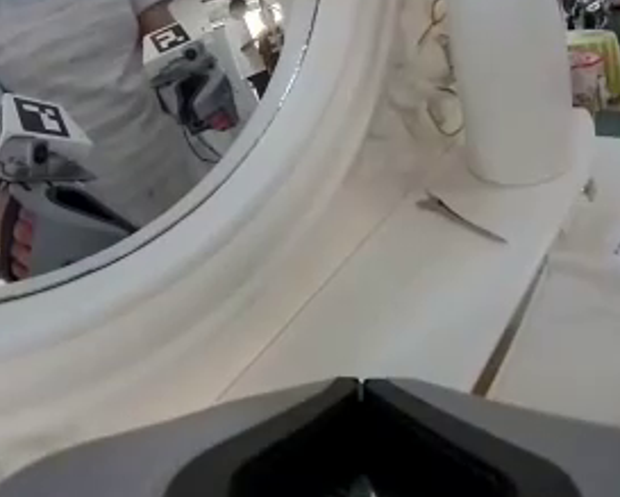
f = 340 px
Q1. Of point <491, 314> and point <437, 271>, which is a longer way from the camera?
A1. Point <437, 271>.

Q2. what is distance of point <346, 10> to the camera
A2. Around 19.1 centimetres.

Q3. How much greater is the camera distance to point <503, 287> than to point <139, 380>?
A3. Around 3.3 centimetres.

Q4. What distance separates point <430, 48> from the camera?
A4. Around 24.5 centimetres.

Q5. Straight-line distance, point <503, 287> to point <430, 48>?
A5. Around 20.1 centimetres.

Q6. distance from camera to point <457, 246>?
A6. Around 22.6 centimetres.

